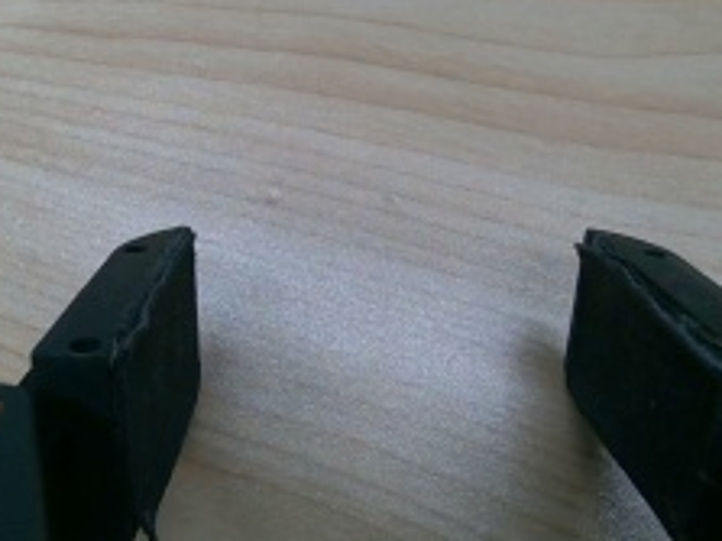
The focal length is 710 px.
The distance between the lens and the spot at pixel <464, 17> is 14.3 cm.
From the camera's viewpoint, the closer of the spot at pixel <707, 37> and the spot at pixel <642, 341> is the spot at pixel <642, 341>.
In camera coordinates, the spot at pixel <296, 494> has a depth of 9.8 cm.
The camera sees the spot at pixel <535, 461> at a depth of 10.2 cm.
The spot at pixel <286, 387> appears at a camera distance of 10.5 cm.
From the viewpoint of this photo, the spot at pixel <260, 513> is 9.7 cm away.
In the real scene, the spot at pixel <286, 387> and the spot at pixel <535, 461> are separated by 3.7 cm, point to point.
